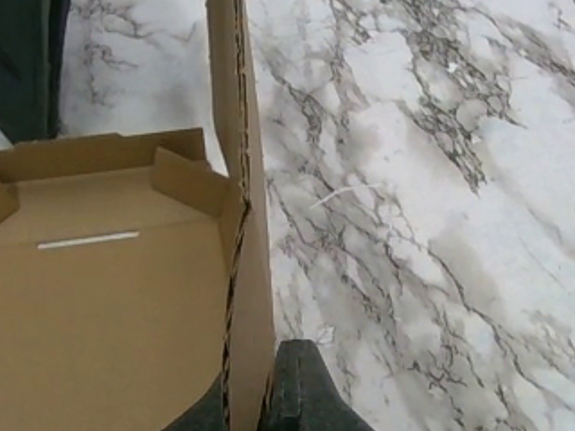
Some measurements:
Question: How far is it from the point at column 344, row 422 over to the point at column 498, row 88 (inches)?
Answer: 14.0 in

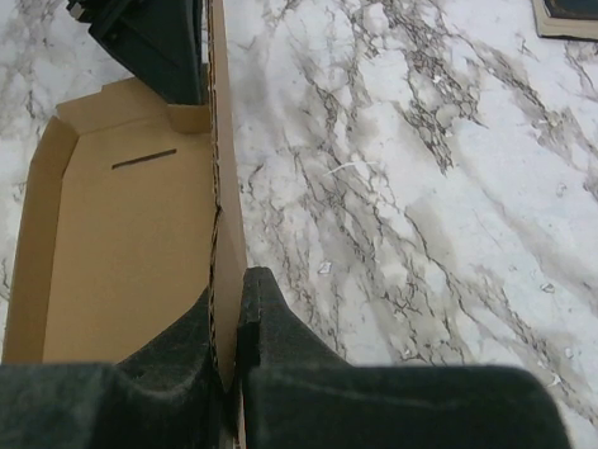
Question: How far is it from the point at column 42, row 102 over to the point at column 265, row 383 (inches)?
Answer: 16.7 in

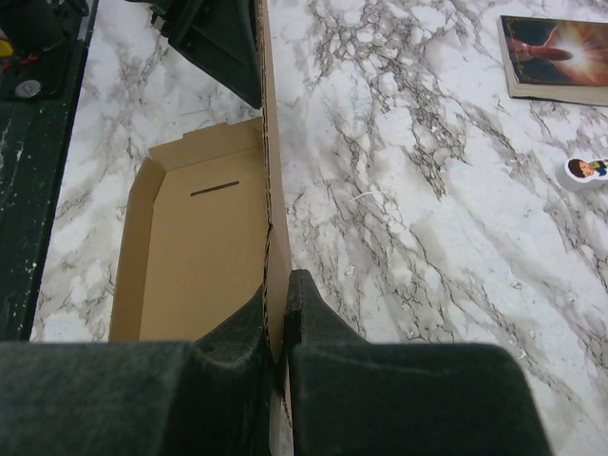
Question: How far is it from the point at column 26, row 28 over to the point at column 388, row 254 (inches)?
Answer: 19.3 in

